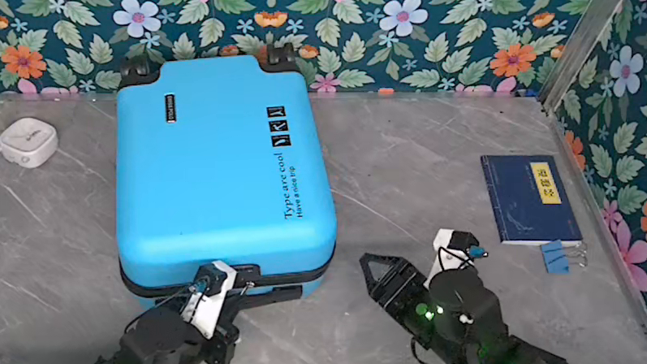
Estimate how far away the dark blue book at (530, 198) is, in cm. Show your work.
Edges: (496, 209), (565, 187)
True size ≈ 13.2 cm
Size in pixels = √((565 - 496)² + (209 - 187)²) = 72 px
Focal length ≈ 590 px
Distance from the camera = focal length · true size / size in pixels = 590 · 13.2 / 72 = 108.2 cm
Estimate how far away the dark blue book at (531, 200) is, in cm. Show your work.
Edges: (517, 156), (545, 243)
True size ≈ 16.9 cm
Size in pixels = √((545 - 517)² + (243 - 156)²) = 91 px
Distance from the camera = focal length · true size / size in pixels = 590 · 16.9 / 91 = 109.6 cm
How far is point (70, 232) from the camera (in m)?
1.018
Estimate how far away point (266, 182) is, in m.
0.835
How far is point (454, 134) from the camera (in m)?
1.164
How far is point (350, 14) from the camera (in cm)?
110.9
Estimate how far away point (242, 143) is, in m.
0.862
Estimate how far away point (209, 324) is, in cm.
74.3
